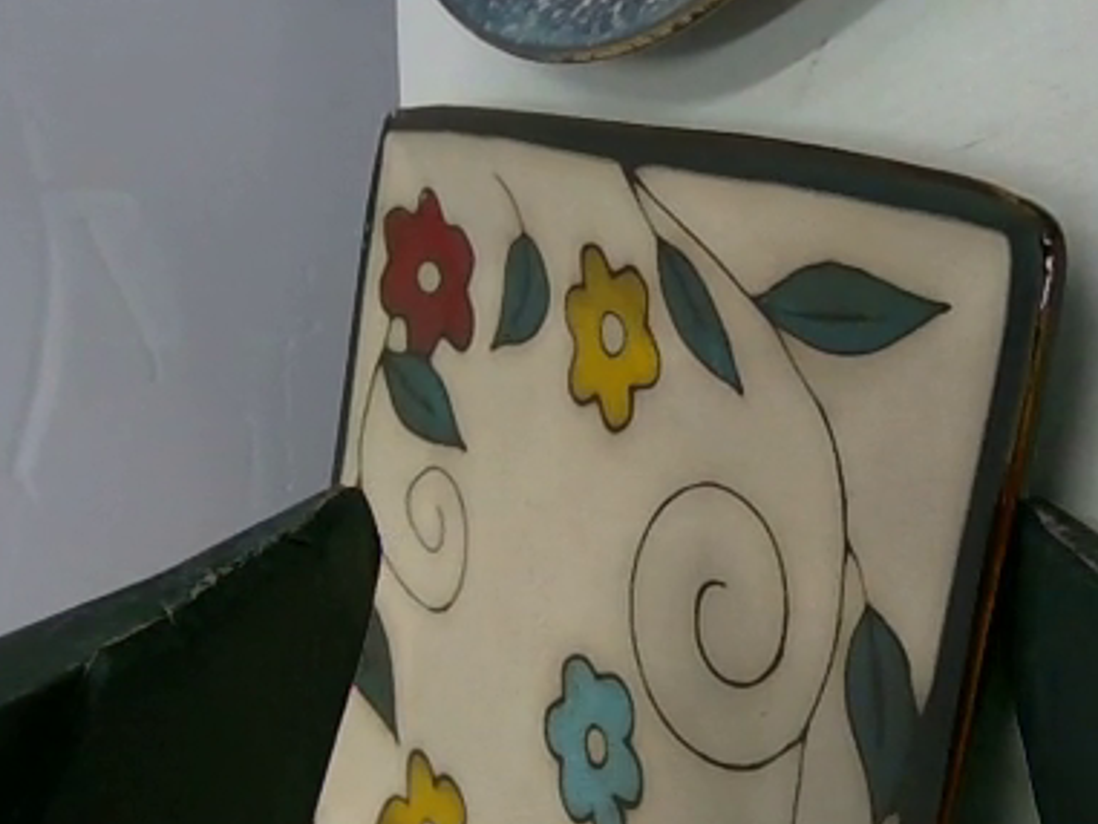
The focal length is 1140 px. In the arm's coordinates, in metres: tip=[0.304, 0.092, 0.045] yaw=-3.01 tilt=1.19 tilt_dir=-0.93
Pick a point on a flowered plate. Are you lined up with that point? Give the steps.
Flowered plate: at (687, 424)
Where the gripper would land if lowered vertically: (823, 515)
Error right in the image ≈ -0.035 m
Error up in the image ≈ 0.015 m
Image right, in the arm's axes = (cos(yaw), sin(yaw)) = (cos(-3.01), sin(-3.01)) = (-0.991, -0.131)
Image up, in the arm's axes = (-sin(yaw), cos(yaw)) = (0.131, -0.991)
Move = error right × image right + error up × image up = -0.035 × (-0.991, -0.131) + 0.015 × (0.131, -0.991) = (0.037, -0.010) m
Target = tip + move = (0.304, 0.092) + (0.037, -0.010) = (0.341, 0.082) m
Length of the move = √(0.037² + (-0.010)²) = 0.038 m
Lined up (within 0.02 m)? 0.038 ≥ 0.02, so no
